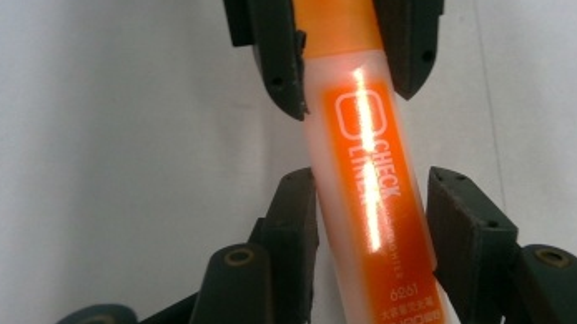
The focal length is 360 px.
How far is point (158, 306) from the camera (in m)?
0.115
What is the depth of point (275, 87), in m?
0.084
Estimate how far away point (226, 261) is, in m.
0.063
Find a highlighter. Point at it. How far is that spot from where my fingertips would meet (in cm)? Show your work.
Where the fingertips would meet: pixel (368, 198), depth ≈ 11.2 cm
Highlighter: pixel (361, 166), depth ≈ 7.7 cm
Ahead = object depth − fingertip depth = 7.7 − 11.2 = -3.5 cm
Right of the fingertips ≈ -0.4 cm
Down from the fingertips ≈ -0.9 cm
Straight-line distance = √(ahead² + right² + down²) = √((-3.5)² + (-0.4)² + (-0.9)²) = 3.6 cm
